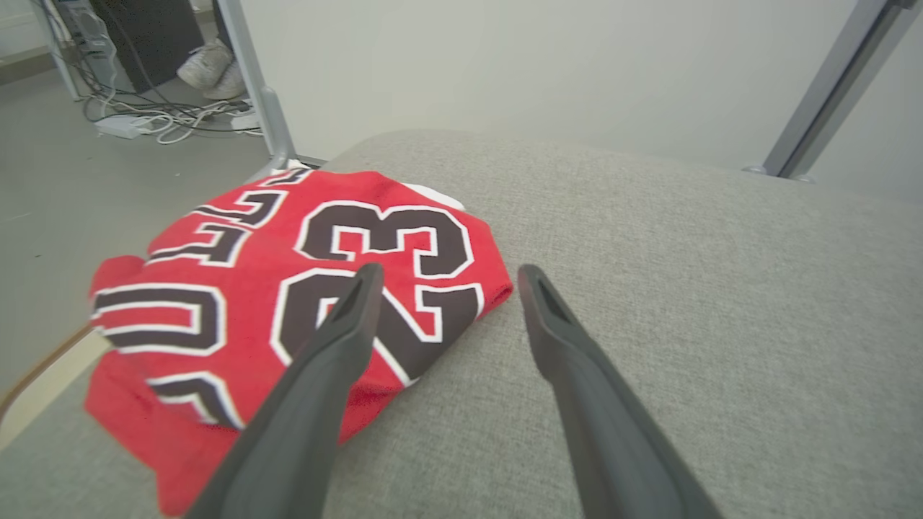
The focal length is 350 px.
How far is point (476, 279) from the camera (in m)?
0.16
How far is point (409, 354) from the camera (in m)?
0.13
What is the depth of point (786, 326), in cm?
16.5
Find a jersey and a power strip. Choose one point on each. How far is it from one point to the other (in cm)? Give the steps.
Jersey: at (216, 287), depth ≈ 12.7 cm
Power strip: at (144, 120), depth ≈ 115.1 cm
Offset across the image ≈ 108.9 cm
Depth offset = 115.1 − 12.7 = 102.4 cm
Straight-line distance = √(offset across the image² + depth offset²) = √(108.9² + 102.4²) = 149.5 cm
